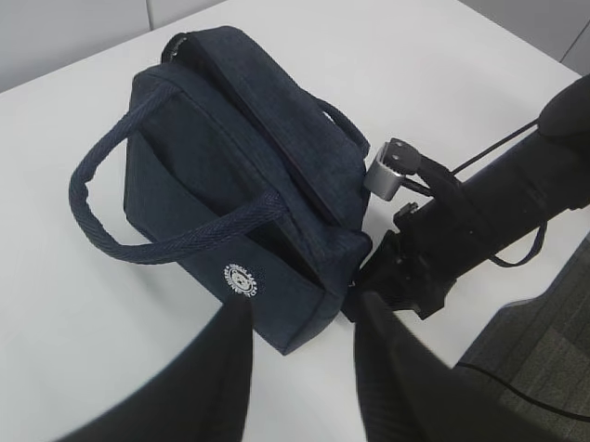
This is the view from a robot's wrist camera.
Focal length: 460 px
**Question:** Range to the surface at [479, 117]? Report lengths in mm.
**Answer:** 618 millimeters

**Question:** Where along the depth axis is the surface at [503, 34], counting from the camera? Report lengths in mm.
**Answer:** 726 millimeters

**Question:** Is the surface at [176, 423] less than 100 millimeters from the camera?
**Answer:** yes

